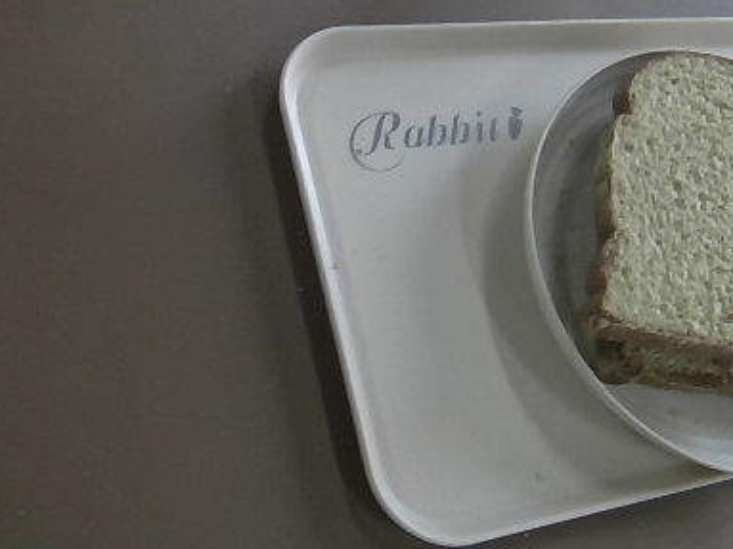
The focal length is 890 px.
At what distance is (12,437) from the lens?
0.316 metres

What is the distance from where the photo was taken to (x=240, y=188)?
0.373 metres

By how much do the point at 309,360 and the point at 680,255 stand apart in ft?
0.543

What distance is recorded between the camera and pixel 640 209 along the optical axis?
0.387 m

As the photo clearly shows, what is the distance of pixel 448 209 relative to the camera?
15.82 inches

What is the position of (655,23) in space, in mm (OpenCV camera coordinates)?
(150, -130, 466)

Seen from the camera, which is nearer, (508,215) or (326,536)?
(326,536)

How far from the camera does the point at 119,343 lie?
339 millimetres

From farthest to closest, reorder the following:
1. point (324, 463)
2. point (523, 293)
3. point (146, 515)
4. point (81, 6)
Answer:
1. point (523, 293)
2. point (81, 6)
3. point (324, 463)
4. point (146, 515)

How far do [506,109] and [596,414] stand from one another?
148 millimetres

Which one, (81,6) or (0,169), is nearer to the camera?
(0,169)

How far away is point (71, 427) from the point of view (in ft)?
1.064

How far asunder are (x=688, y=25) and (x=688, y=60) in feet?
0.222

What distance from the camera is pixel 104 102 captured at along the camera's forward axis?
1.197 feet

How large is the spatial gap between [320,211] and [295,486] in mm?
115

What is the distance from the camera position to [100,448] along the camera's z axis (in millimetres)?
325

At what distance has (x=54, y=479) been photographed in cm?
31.7

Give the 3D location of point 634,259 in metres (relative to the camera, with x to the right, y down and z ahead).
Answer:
(0.113, -0.006, 0.377)

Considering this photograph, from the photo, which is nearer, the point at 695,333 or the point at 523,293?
the point at 695,333

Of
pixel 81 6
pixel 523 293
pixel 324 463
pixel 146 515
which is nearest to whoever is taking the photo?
pixel 146 515

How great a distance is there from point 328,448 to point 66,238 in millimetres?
131

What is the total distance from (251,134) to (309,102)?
30 mm

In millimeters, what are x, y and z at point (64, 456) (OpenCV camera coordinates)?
(-110, 66, 320)
